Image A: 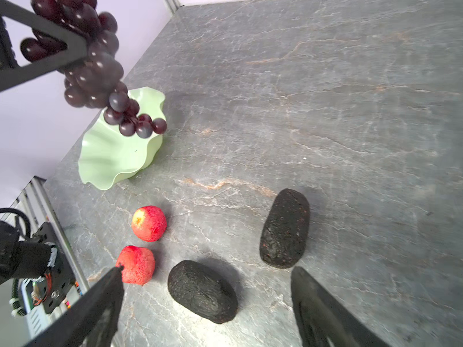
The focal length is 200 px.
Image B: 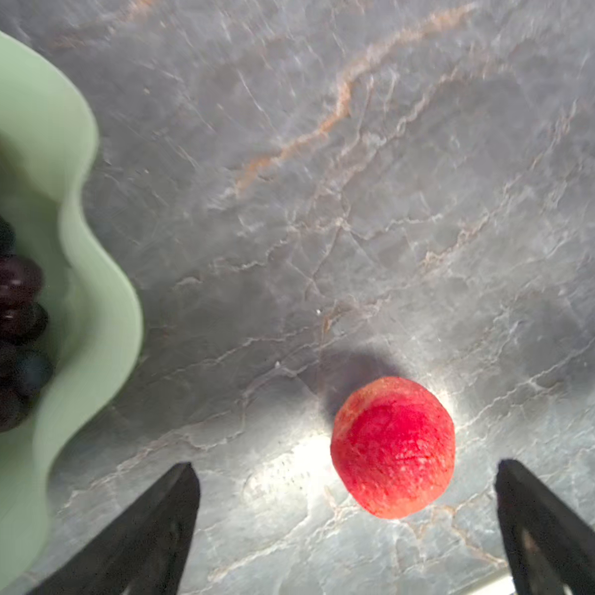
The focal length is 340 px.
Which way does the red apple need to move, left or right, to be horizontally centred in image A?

right

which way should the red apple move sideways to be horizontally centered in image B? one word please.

left

